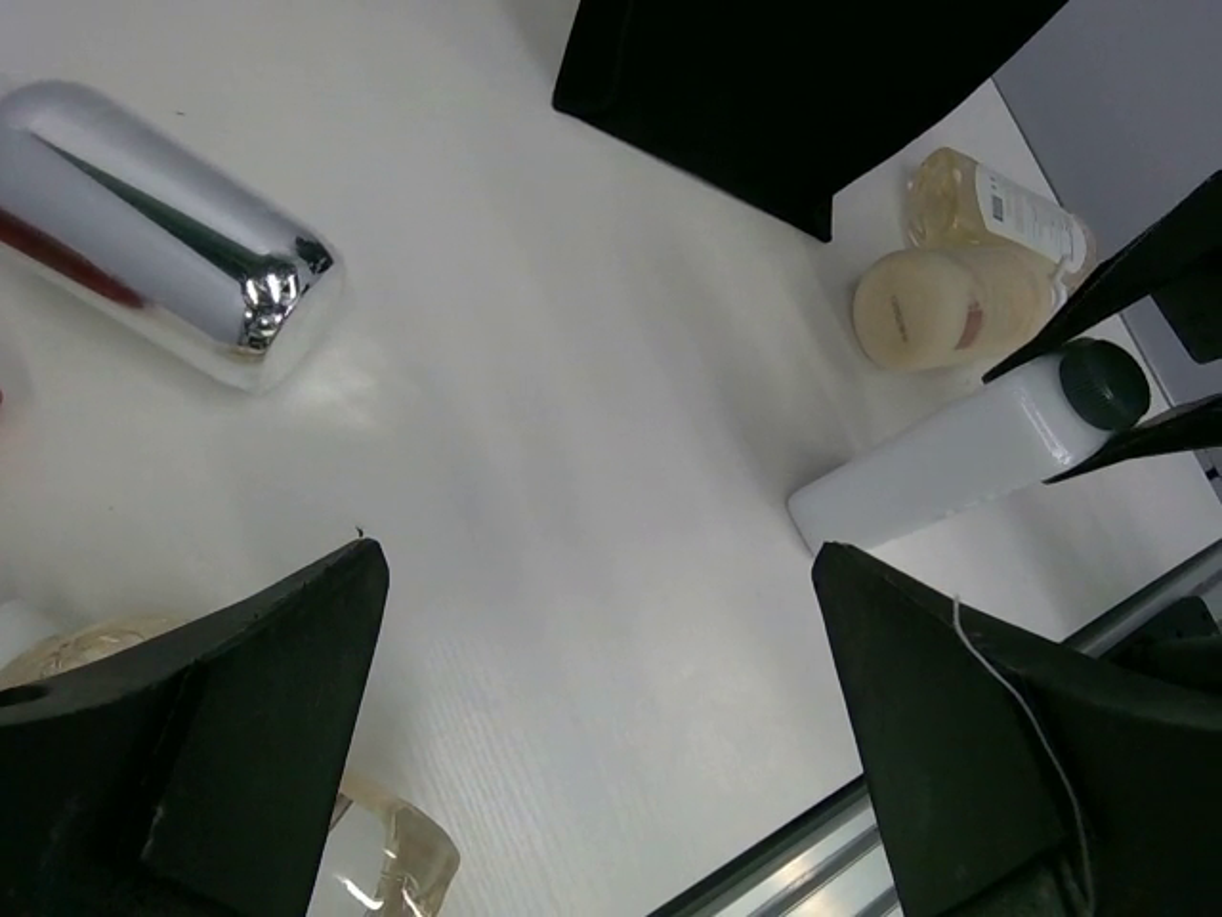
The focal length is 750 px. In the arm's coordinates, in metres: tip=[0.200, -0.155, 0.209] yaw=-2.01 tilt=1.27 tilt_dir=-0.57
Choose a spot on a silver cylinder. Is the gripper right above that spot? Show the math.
Silver cylinder: at (111, 211)
Spot straight below the gripper: (416, 667)
Offset right in the image ≈ -0.139 m
Offset up in the image ≈ 0.148 m
Image right, in the arm's axes = (cos(yaw), sin(yaw)) = (cos(-2.01), sin(-2.01)) = (-0.425, -0.905)
Image up, in the arm's axes = (-sin(yaw), cos(yaw)) = (0.905, -0.425)
Move = offset right × image right + offset up × image up = -0.139 × (-0.425, -0.905) + 0.148 × (0.905, -0.425) = (0.193, 0.063) m
Target = tip + move = (0.200, -0.155) + (0.193, 0.063) = (0.393, -0.092) m
Length of the move = √(0.193² + 0.063²) = 0.203 m
Lined up (within 0.02 m)? 0.203 ≥ 0.02, so no
